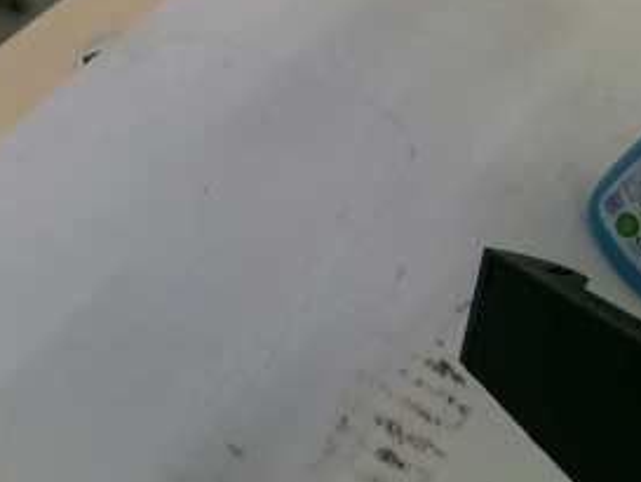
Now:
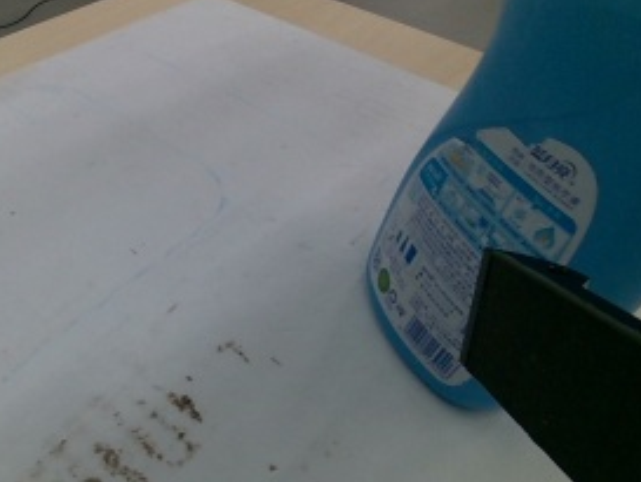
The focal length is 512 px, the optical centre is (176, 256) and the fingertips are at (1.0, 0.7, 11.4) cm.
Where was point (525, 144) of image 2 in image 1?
out of view
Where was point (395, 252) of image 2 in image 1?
out of view
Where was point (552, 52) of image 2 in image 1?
out of view
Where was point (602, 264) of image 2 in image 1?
out of view
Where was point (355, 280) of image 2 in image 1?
[575, 220]
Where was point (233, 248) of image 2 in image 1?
[440, 199]
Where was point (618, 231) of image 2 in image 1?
out of view
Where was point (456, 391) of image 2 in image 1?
out of view
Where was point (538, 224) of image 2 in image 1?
out of view
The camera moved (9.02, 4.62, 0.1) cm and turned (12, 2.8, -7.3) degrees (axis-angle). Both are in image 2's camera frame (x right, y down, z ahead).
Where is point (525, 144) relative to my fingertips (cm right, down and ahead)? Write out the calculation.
Same point in image 1: out of view, so can't triangulate
Depth by eye ≈ 14.4 cm
Right of the camera = (x - centre x) × depth / focal length = (525 - 176) × 14.4 / 512 = 9.8 cm
Down from the camera = (y - centre y) × depth / focal length = (144 - 256) × 14.4 / 512 = -3.1 cm
Offset = (right, down, depth) - fingertips = (9.8, -3.1, 14.4) - (1.0, 0.7, 11.4) = (8.8, -3.8, 3.0) cm
Between the fingers? no
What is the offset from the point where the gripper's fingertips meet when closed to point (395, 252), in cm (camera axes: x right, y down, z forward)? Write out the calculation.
Same point in image 1: out of view, so can't triangulate
Depth by eye ≈ 21.2 cm
Right of the camera = (x - centre x) × depth / focal length = (395 - 176) × 21.2 / 512 = 9.1 cm
Down from the camera = (y - centre y) × depth / focal length = (252 - 256) × 21.2 / 512 = -0.2 cm
Offset = (right, down, depth) - fingertips = (9.1, -0.2, 21.2) - (1.0, 0.7, 11.4) = (8.1, -0.9, 9.8) cm
Between the fingers? no
